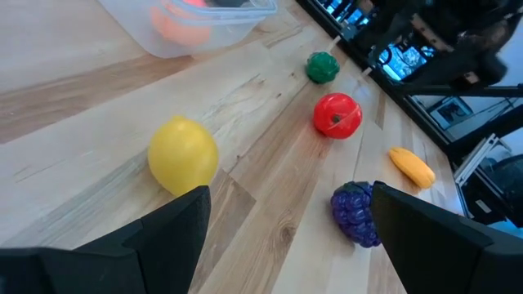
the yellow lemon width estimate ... 4 cm
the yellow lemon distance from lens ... 15 cm
